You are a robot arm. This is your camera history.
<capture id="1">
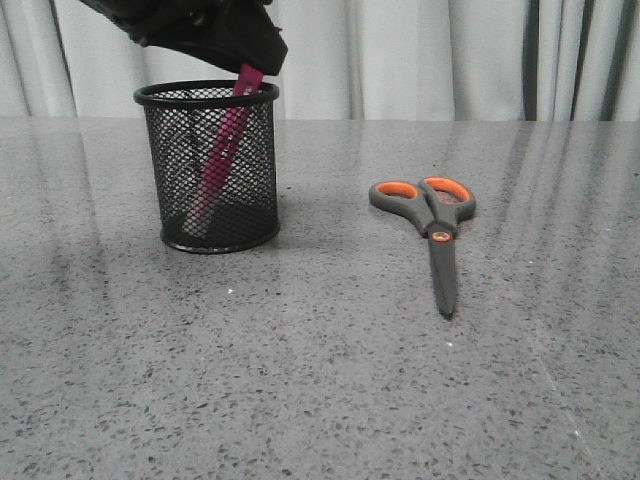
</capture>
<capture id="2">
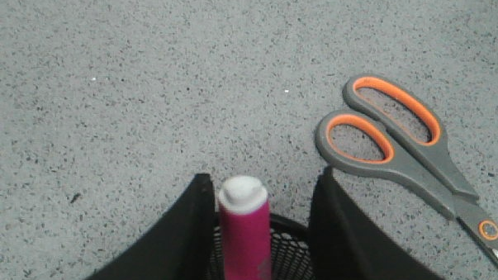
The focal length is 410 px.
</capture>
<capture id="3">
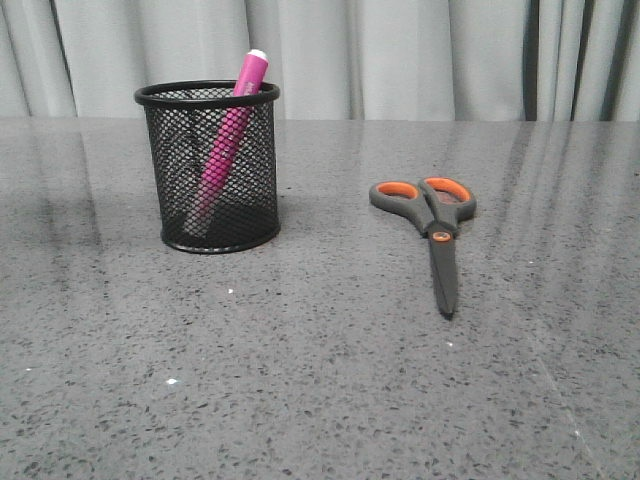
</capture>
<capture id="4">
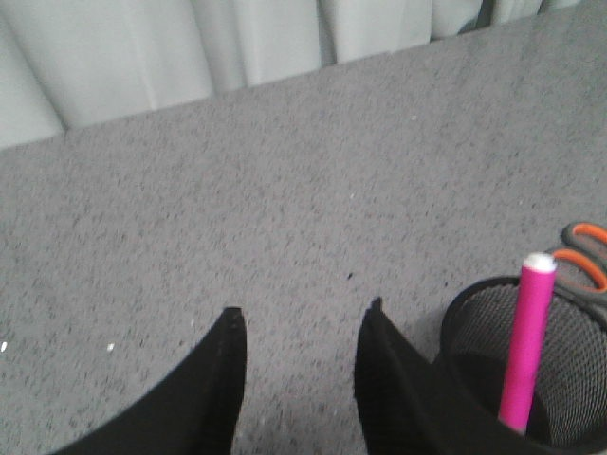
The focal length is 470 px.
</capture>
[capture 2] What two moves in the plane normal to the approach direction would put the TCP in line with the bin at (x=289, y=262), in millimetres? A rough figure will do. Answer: right by 9, then down by 38
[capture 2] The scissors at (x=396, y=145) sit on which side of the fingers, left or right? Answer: right
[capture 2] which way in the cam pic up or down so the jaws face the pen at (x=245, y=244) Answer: down
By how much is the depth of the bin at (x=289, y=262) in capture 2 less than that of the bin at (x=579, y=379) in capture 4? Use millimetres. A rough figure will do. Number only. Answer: 111
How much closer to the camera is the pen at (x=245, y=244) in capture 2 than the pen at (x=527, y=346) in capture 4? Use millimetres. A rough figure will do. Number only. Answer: 116
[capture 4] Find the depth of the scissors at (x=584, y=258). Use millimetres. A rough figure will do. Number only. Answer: 369
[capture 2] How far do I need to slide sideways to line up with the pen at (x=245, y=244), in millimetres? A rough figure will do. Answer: left by 5
